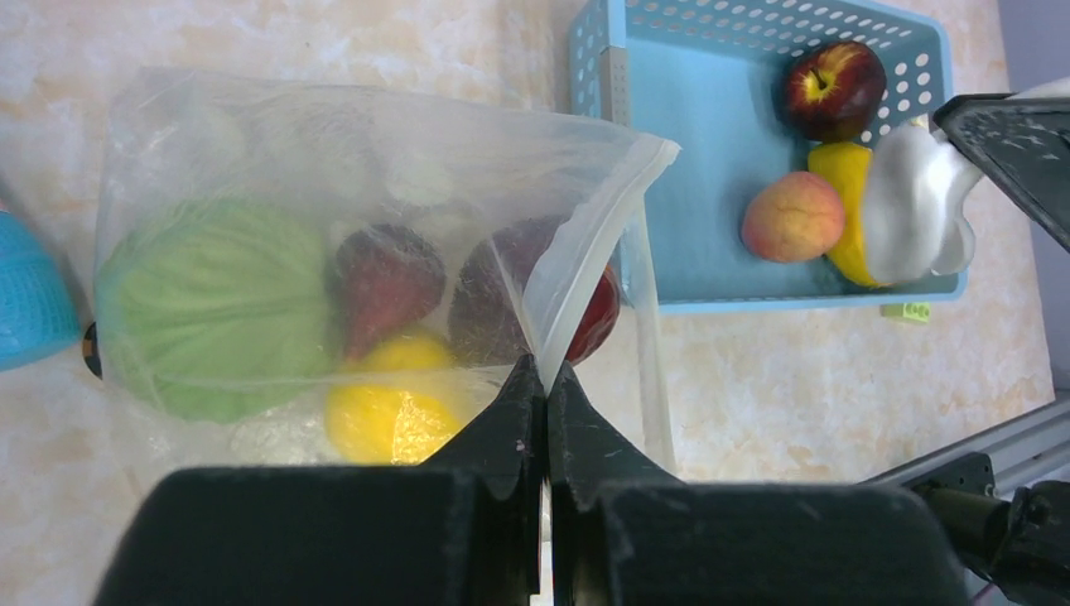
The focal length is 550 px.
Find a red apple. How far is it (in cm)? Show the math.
Location: (830, 86)
Edges: (784, 91), (885, 91)
Size in the image = 885 - 784 = 101 px
Actual size ~ 7.1 cm
Depth = focal length * actual size / size in the image = 550 * 7.1 / 101 = 38.7 cm
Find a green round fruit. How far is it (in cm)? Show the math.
Location: (208, 309)
Edges: (98, 316), (335, 304)
Size in the image = sqrt((335 - 98)**2 + (316 - 304)**2) = 237 px
Actual size ~ 10.6 cm
Depth = focal length * actual size / size in the image = 550 * 10.6 / 237 = 24.6 cm
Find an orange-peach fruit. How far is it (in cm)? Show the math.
Location: (791, 217)
Edges: (793, 172), (793, 261)
Size in the image = 261 - 172 = 89 px
Actual size ~ 6.5 cm
Depth = focal length * actual size / size in the image = 550 * 6.5 / 89 = 40.2 cm
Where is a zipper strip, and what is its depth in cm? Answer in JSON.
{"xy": [593, 240], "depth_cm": 13.9}
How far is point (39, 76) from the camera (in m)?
0.261
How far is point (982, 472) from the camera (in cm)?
51.9
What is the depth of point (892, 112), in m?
0.433
